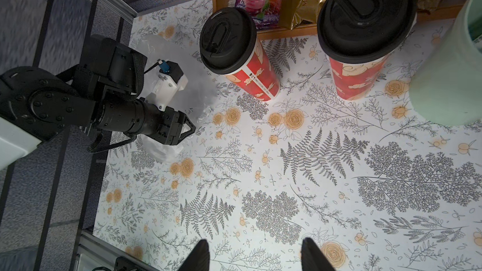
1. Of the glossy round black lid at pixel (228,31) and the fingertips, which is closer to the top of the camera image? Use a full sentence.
The glossy round black lid at pixel (228,31) is closer to the top edge than the fingertips.
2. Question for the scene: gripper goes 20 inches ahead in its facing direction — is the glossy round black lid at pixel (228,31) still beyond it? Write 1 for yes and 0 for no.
0
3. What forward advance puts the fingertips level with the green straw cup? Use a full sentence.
Ignoring sideways offset, the green straw cup is ahead of the fingertips along the gripper's pointing direction by 5.8 inches.
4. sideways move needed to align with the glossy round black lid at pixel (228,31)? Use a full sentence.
Lining my fingers up with the glossy round black lid at pixel (228,31) takes a sideways move of 1.4 inches left.
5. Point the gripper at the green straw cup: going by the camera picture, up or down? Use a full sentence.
For the jaws to point directly at the green straw cup, the camera frame direction is up.
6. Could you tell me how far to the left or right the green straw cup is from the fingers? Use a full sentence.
The lateral move that lines the hand up with the green straw cup is 8.8 inches right.
